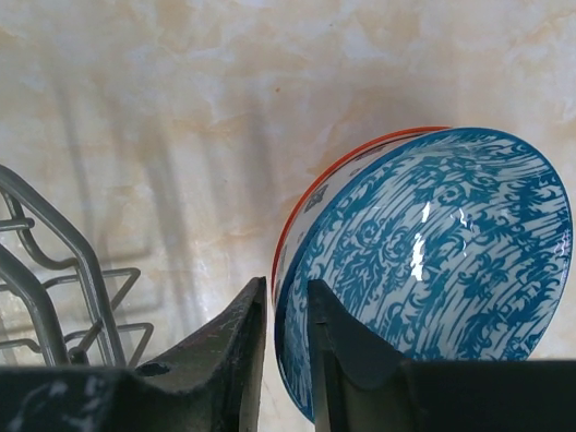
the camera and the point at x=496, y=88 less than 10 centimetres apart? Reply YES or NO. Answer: NO
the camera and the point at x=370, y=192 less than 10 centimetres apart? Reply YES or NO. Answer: NO
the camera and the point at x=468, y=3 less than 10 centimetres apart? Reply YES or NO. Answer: NO
